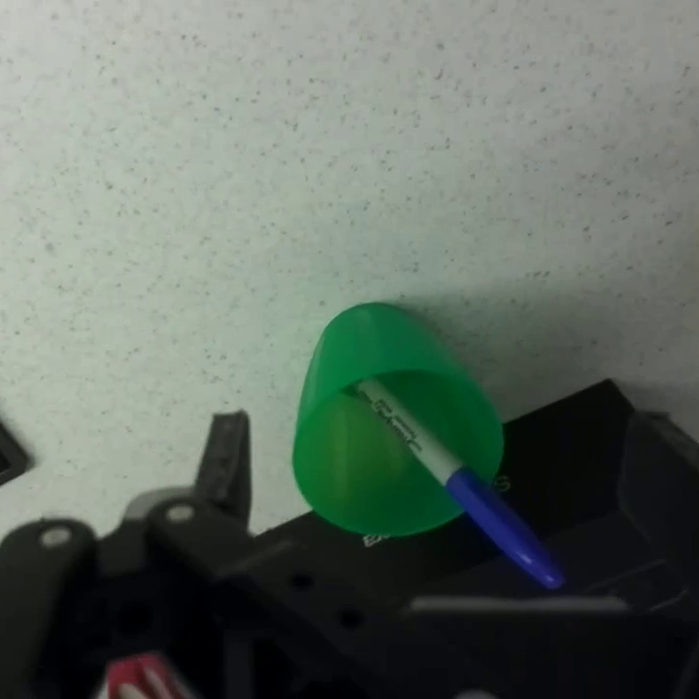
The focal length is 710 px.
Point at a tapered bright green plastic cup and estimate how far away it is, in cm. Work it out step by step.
Pixel: (373, 491)
Edge pixels: (313, 354), (456, 516)
Size in pixels = √((456 - 313)² + (516 - 354)²) = 216 px
Actual size ≈ 8.4 cm
Depth = focal length × actual size / size in pixels = 710 × 8.4 / 216 = 27.6 cm
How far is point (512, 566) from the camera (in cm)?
29.1
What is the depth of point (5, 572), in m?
0.101
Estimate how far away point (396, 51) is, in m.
0.268
